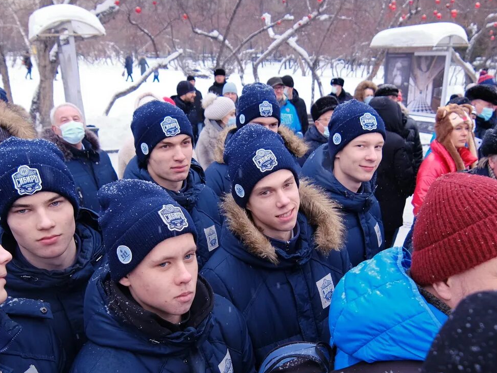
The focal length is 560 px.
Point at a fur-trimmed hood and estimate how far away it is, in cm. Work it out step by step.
Pixel: (308, 208)
Endpoints: (225, 225), (342, 221)
Span in the image = √((342 - 225)² + (225 - 221)²) = 117 px
Real span ≈ 32.6 cm
Depth = focal length · real span / span in the image = 560 · 32.6 / 117 = 156.0 cm
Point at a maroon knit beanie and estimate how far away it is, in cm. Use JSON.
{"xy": [470, 225], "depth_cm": 91.8}
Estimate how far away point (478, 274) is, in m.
0.93
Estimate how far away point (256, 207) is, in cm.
148.5
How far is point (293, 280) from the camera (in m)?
1.46
